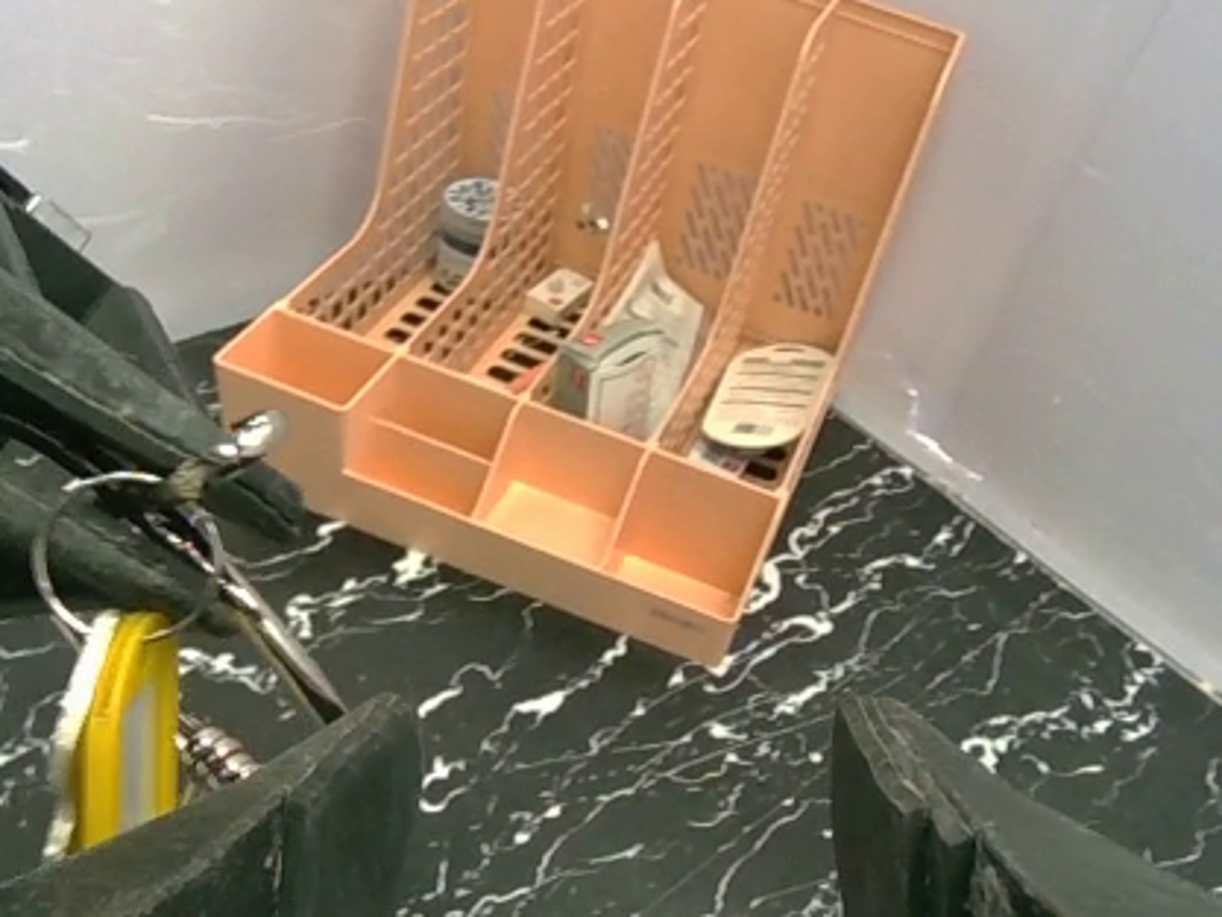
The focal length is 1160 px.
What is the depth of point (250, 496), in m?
0.128
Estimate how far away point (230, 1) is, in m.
0.696
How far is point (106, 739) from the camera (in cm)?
11.2
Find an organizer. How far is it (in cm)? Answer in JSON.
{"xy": [687, 98], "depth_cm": 76.7}
